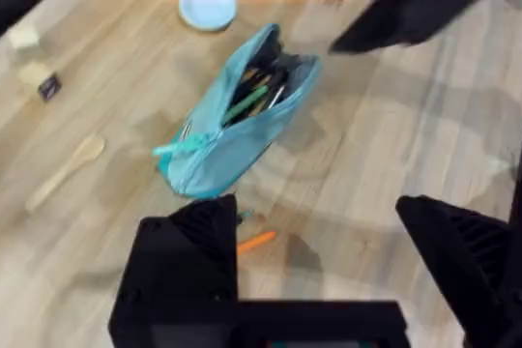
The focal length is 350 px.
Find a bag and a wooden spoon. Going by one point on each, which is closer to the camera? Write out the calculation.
Bag: pixel (214, 151), depth ≈ 34.3 cm
Wooden spoon: pixel (89, 150), depth ≈ 40.8 cm
Comparison: 34.3 < 40.8
Answer: bag
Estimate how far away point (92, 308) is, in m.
0.352
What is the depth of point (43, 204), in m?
0.380
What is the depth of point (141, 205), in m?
0.398
